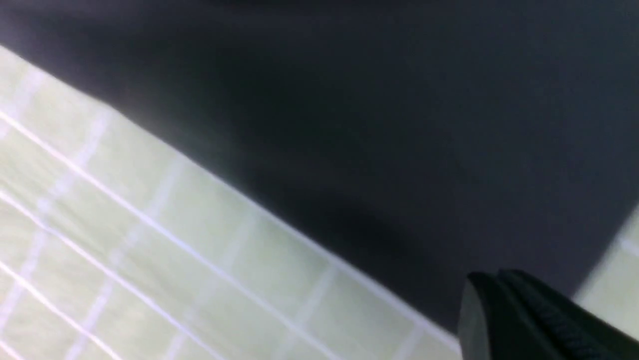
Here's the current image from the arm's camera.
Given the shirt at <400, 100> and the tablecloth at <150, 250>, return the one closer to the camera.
The shirt
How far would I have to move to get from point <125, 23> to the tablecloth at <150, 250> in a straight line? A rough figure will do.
12 cm
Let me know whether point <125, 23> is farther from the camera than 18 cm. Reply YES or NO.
YES
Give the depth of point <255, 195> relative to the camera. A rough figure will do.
22 cm
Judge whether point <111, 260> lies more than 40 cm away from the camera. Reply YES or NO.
NO
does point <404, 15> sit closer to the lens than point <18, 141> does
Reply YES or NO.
YES
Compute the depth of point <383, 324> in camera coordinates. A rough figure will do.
21 cm
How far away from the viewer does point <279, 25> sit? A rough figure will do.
22 cm
